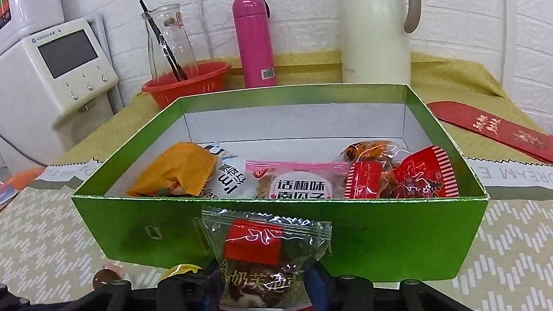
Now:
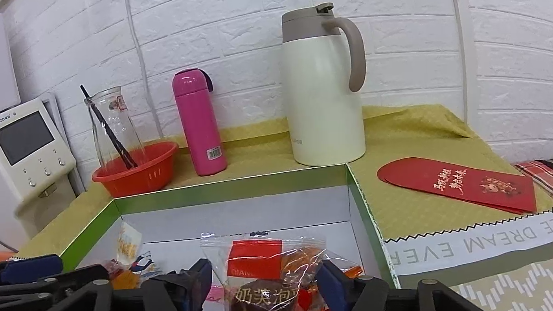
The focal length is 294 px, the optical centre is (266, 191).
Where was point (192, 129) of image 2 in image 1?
[248, 49]
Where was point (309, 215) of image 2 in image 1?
[368, 127]
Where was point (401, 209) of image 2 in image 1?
hidden
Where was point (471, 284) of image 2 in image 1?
[506, 201]
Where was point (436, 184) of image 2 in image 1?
[474, 124]
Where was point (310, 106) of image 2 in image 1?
[366, 40]
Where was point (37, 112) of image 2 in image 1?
[82, 30]
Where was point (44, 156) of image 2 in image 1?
[87, 71]
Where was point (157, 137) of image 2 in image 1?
[207, 57]
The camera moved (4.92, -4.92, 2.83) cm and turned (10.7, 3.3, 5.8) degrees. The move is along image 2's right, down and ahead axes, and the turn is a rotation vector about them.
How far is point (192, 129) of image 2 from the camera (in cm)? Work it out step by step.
In image 1: (248, 49)
Lens distortion: too large to triangulate
Estimated depth ≈ 51.1 cm
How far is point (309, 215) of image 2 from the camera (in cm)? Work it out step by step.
In image 1: (368, 127)
Lens distortion: too large to triangulate
Estimated depth ≈ 30.9 cm
